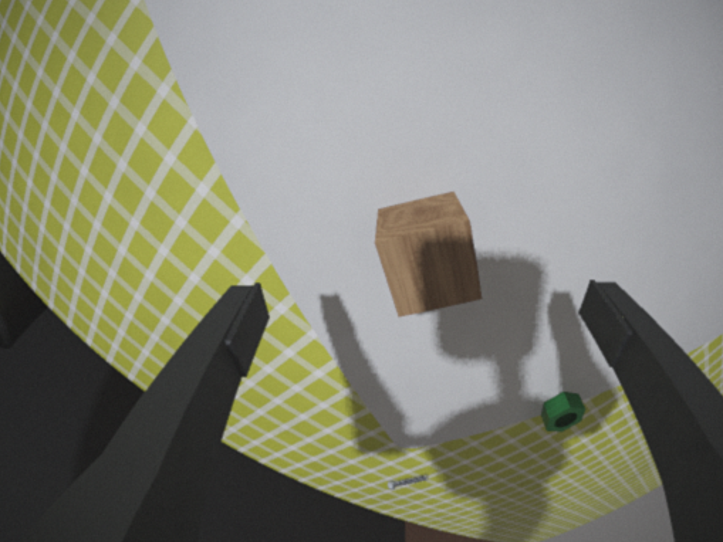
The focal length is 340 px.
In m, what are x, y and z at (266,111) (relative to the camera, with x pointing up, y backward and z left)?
(0.058, -0.113, 0.036)

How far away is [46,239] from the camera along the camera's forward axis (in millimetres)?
150

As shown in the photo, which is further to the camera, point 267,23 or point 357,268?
point 357,268

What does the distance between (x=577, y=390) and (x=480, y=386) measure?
7.1cm

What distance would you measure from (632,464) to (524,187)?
36.3 centimetres

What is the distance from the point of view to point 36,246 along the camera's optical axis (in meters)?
0.154

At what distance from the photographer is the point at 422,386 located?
180 millimetres

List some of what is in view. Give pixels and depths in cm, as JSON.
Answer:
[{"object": "cube", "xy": [428, 254], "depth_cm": 10.5}, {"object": "bolt", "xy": [404, 481], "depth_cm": 23.9}, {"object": "nut", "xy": [560, 407], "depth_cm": 17.3}]

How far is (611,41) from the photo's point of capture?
0.084 m

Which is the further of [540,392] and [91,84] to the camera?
[540,392]

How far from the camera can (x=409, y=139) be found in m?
0.115

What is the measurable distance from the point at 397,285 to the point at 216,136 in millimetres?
89

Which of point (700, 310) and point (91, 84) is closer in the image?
point (91, 84)

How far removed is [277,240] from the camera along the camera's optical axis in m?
0.140

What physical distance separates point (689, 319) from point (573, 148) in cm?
15.5

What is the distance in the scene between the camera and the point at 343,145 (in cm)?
11.8

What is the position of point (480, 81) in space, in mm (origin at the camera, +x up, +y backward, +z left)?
(66, -102, -40)

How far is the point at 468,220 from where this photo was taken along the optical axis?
9.9 centimetres
